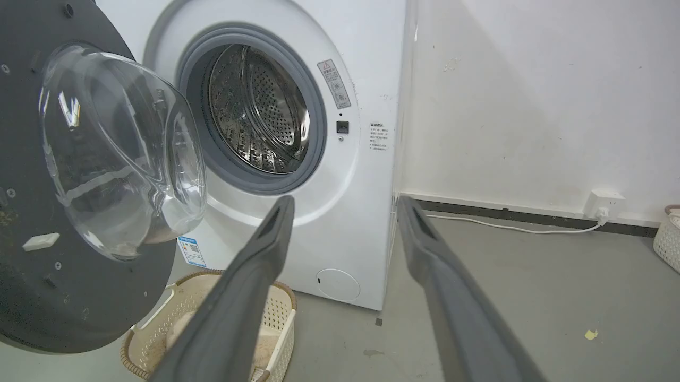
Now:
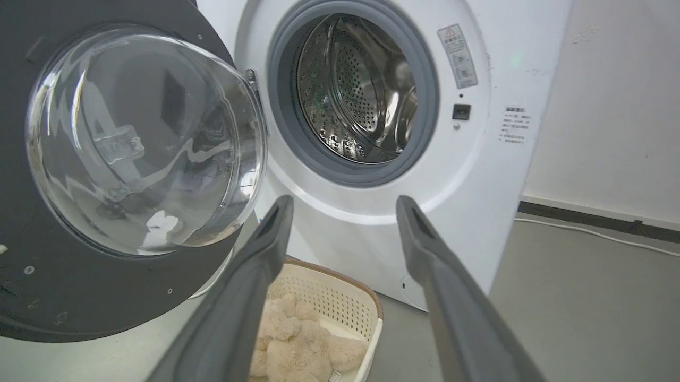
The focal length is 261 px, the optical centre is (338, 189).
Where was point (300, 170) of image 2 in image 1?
[215, 182]
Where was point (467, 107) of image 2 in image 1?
[346, 123]
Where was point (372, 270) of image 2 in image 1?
[291, 270]
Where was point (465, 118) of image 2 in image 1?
[346, 132]
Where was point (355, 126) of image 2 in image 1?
[274, 140]
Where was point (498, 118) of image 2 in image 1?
[366, 131]
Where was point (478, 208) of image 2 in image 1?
[364, 203]
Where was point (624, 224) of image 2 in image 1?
[496, 212]
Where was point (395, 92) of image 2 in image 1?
[306, 110]
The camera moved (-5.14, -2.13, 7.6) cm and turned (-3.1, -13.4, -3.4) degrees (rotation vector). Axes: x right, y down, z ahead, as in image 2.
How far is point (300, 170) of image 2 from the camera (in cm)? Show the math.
In image 1: (215, 182)
Lens distortion: small
With the camera's turn undone = (215, 182) rotated by (3.1, 13.4, 3.4) degrees = (284, 164)
Shift in x = 284 − 300 = -16 px
Pixels from centre = 284 − 338 = -54 px
Depth = (focal length × move right − pixels from centre × move ahead) ÷ shift = (261 × (-5.14) − (-54) × 7.6) ÷ (-16) = (-1341.54 − (-410.4)) ÷ (-16) = -931.14 ÷ (-16) = 58.2 cm
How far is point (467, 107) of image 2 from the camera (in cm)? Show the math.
In image 1: (346, 123)
Lens distortion: small
With the camera's turn undone = (346, 123) rotated by (3.1, 13.4, 3.4) degrees = (414, 107)
Shift in x = 414 − 467 = -53 px
Pixels from centre = 414 − 338 = 76 px
Depth = (focal length × move right − pixels from centre × move ahead) ÷ shift = (261 × (-5.14) − 76 × 7.6) ÷ (-53) = (-1341.54 − 577.6) ÷ (-53) = -1919.14 ÷ (-53) = 36.2 cm
